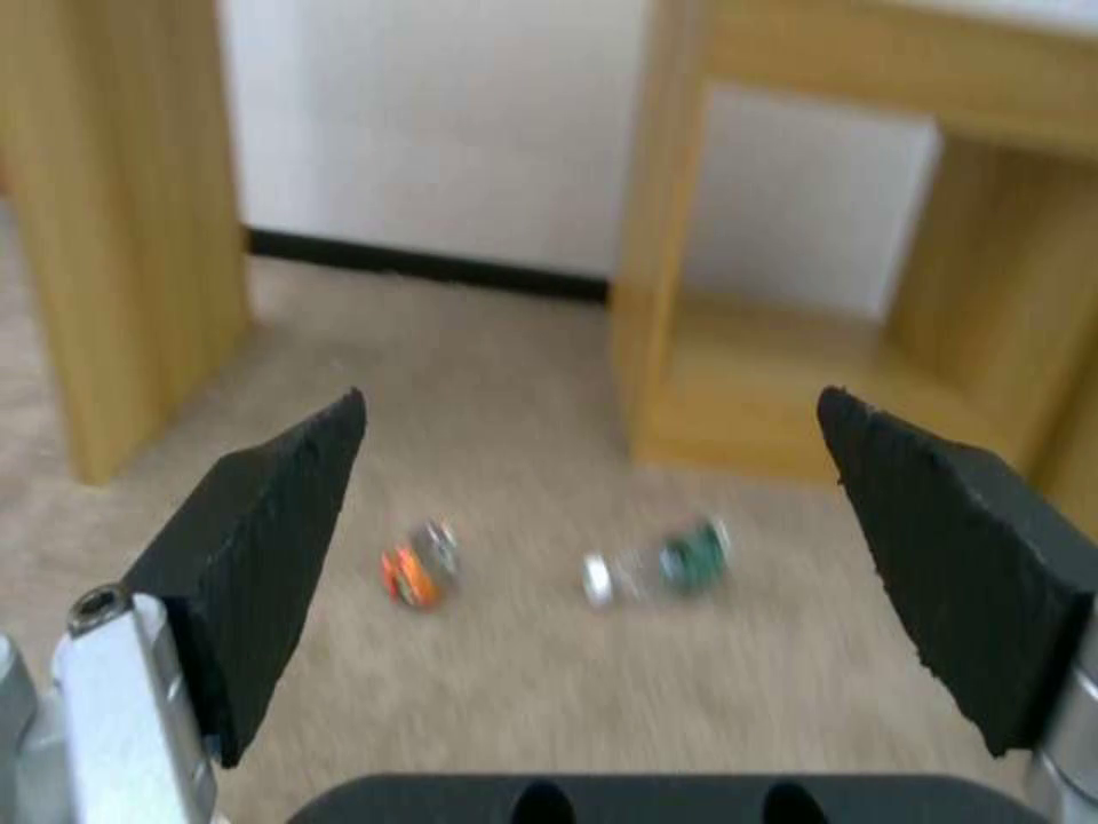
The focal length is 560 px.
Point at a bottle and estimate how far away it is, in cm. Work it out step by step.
Position in the image: (692, 559)
Endpoints: (586, 592), (730, 547)
Size in pixels = √((730 - 586)² + (592 - 547)²) = 151 px
True size ≈ 15.9 cm
Distance from the camera = focal length · true size / size in pixels = 560 · 15.9 / 151 = 59.0 cm
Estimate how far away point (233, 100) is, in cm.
108.0
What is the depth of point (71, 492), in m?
0.613
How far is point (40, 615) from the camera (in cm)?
49.9
